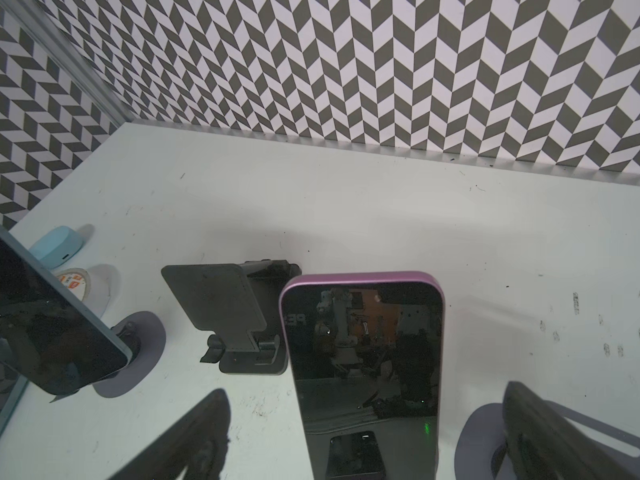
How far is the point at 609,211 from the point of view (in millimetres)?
256

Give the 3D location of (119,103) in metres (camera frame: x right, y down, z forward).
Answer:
(-0.400, -0.257, 0.611)

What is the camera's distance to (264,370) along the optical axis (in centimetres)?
26.3

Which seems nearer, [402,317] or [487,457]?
[402,317]

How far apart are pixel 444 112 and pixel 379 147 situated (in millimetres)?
107

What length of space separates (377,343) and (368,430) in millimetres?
50

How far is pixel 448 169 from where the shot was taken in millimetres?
337

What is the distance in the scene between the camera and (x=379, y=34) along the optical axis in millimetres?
305

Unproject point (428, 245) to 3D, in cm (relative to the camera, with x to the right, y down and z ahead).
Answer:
(12.8, 0.6, 29.9)

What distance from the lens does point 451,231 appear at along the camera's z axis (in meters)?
0.298

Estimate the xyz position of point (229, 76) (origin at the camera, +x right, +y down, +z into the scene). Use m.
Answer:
(-0.133, -0.232, 0.438)

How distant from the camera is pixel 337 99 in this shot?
389mm

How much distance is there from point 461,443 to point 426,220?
0.698 feet

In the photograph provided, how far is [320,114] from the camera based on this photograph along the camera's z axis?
42.1cm

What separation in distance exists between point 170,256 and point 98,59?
393 mm

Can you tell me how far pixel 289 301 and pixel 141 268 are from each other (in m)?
0.355

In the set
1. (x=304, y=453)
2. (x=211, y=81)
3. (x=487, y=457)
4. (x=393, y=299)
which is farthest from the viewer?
(x=211, y=81)

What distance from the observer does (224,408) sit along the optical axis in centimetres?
9.2

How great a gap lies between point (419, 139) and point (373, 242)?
17.1cm

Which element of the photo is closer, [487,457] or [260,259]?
[487,457]

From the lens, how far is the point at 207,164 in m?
0.472

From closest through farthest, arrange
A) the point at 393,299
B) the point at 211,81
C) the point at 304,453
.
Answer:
the point at 393,299, the point at 304,453, the point at 211,81

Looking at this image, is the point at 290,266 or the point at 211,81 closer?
the point at 290,266
